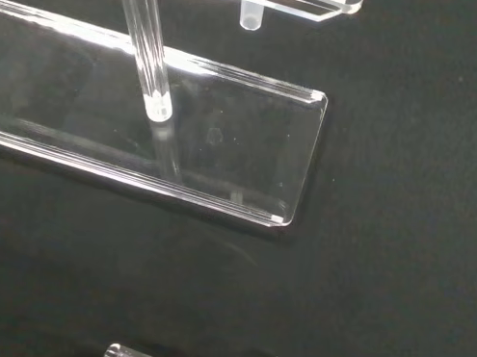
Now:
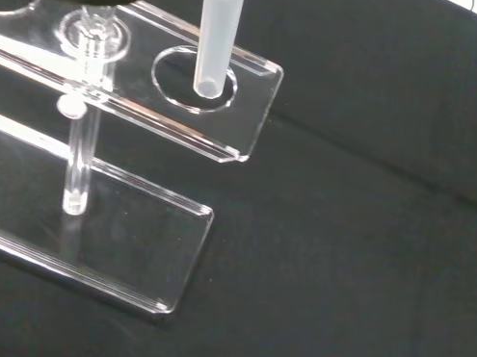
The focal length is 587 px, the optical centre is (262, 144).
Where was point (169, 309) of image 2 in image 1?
[286, 221]
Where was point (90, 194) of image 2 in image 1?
[174, 94]
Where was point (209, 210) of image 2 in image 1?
[321, 95]
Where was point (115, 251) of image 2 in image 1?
[214, 159]
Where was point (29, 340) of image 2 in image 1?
[130, 271]
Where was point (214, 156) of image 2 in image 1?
[311, 14]
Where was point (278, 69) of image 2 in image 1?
out of view
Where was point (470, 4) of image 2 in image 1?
out of view
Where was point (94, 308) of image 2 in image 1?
[199, 227]
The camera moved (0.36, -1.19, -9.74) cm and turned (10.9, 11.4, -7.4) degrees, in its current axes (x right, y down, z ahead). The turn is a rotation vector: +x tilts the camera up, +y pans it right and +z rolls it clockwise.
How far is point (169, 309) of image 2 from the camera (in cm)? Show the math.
Same point in image 1: (286, 221)
Lens distortion: small
Corrected for the turn = (286, 221) rotated by (-10.9, -11.4, 7.4) degrees = (148, 336)
Shift in y = 336 - 309 = 27 px
Pixels from centre = 336 - 144 = 192 px
Depth = (focal length * move down - pixels from centre * move ahead) / shift = (587 * (-1.19) - 192 * (-9.74)) / 27 = (-698.53 - (-1870.08)) / 27 = 1171.55 / 27 = 43.4 cm
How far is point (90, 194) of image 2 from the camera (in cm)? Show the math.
Same point in image 1: (174, 94)
Lens distortion: small
Corrected for the turn = (174, 94) rotated by (-10.9, -11.4, 7.4) degrees = (49, 187)
Shift in x = 49 - 90 = -41 px
Pixels from centre = 49 - 262 = -213 px
Depth = (focal length * move right - pixels from centre * move ahead) / shift = (587 * 0.36 - (-213) * (-9.74)) / (-41) = (211.32 - 2074.62) / (-41) = -1863.3 / (-41) = 45.4 cm
